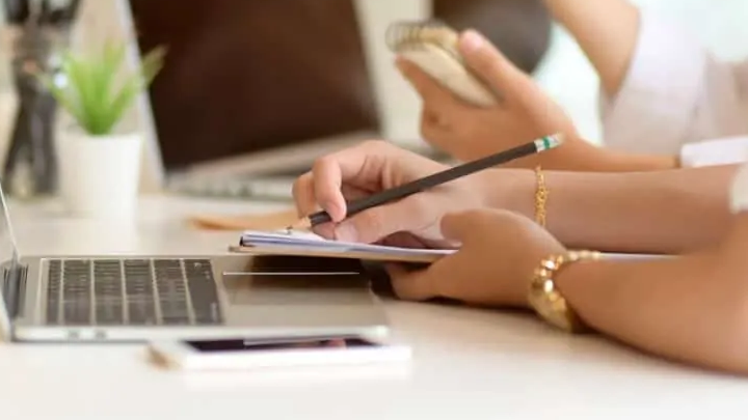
Going by longest dimension, the larger of the pencil at (432,179) and the white smartphone is the pencil.
In camera coordinates, the laptop keyboard has a depth of 1.22 m.
